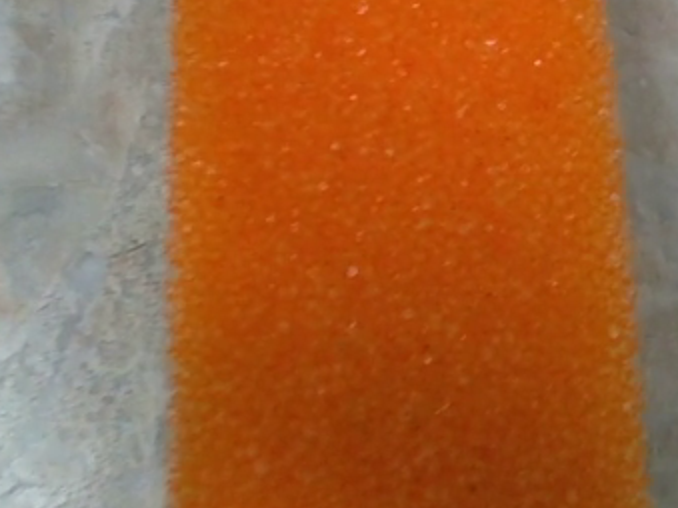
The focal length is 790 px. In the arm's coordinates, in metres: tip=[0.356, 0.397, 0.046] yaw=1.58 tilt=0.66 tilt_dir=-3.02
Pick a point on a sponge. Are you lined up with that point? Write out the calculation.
Sponge: at (403, 255)
Going straight down, the gripper lands at: (355, 444)
Error right in the image ~ 0.007 m
Error up in the image ~ 0.026 m
Image right, in the arm's axes = (cos(yaw), sin(yaw)) = (cos(1.58), sin(1.58)) = (-0.009, 1.000)
Image up, in the arm's axes = (-sin(yaw), cos(yaw)) = (-1.000, -0.009)
Move = error right * image right + error up * image up = 0.007 * (-0.009, 1.000) + 0.026 * (-1.000, -0.009) = (-0.026, 0.007) m
Target = tip + move = (0.356, 0.397) + (-0.026, 0.007) = (0.330, 0.404) m
Distance to move = sqrt((-0.026)**2 + 0.007**2) = 0.027 m
Lined up (within 0.02 m)? 0.027 >= 0.02, so no
